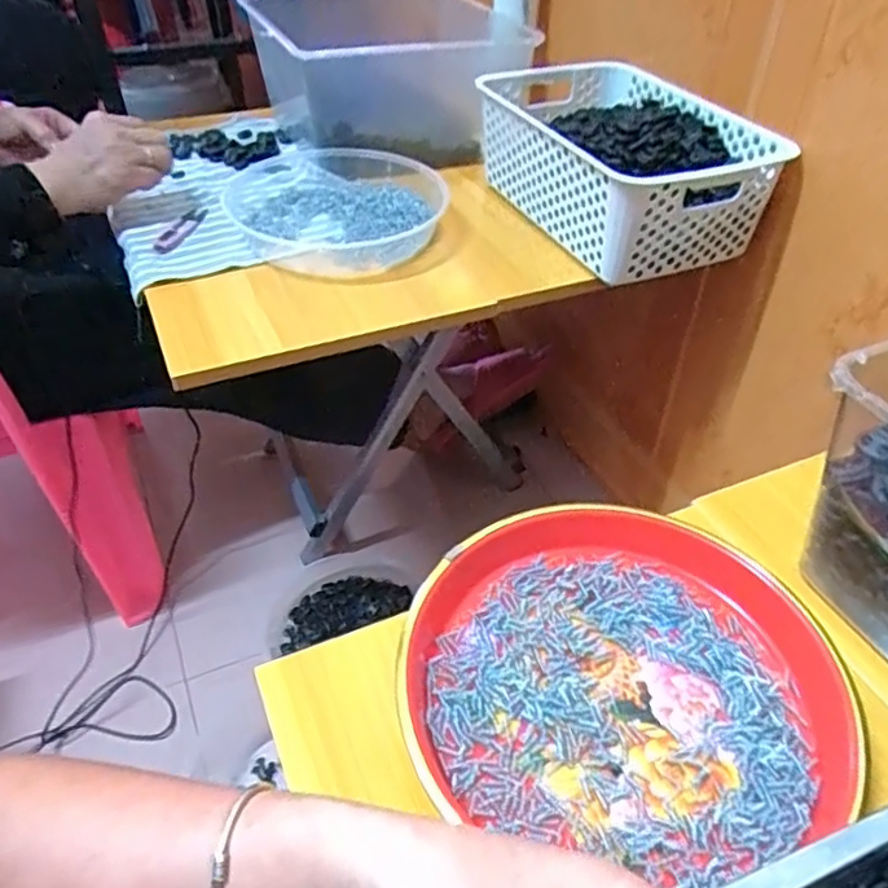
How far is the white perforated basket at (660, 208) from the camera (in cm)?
86.0
